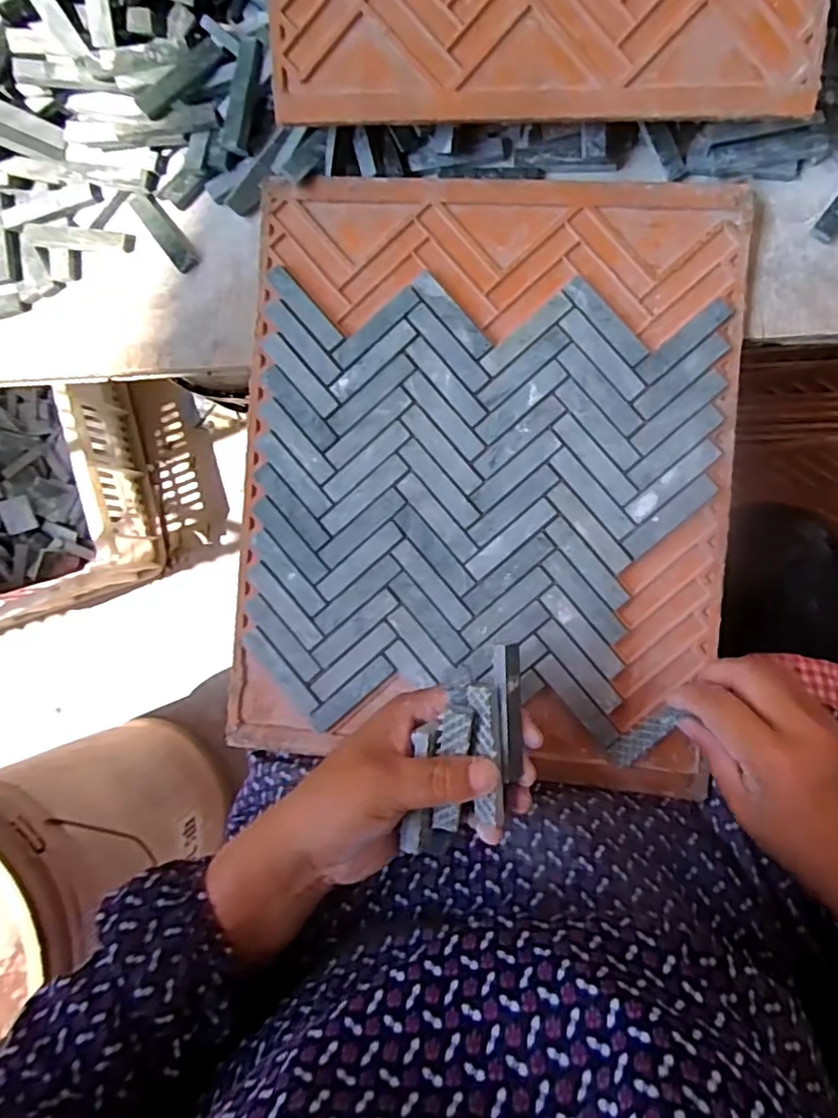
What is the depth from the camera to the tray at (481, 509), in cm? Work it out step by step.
Opposite edges: (543, 183), (547, 780)
True size parallel to the image plane ≈ 37.1 cm
Apparent size = √((547 - 543)² + (780 - 183)²) = 597 px
Focal length ≈ 600 px
Depth = focal length · true size / apparent size = 600 · 37.1 / 597 = 37.3 cm
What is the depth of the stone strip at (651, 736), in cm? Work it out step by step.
Opposite edges: (612, 762), (682, 709)
True size parallel to the image plane ≈ 5.2 cm
Apparent size = √((682 - 612)² + (762 - 709)²) = 88 px
Depth = focal length · true size / apparent size = 600 · 5.2 / 88 = 35.5 cm
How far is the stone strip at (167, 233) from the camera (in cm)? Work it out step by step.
Opposite edges: (134, 193), (193, 269)
True size parallel to the image plane ≈ 6.3 cm
Apparent size = √((193 - 134)² + (269 - 193)²) = 96 px
Depth = focal length · true size / apparent size = 600 · 6.3 / 96 = 39.4 cm
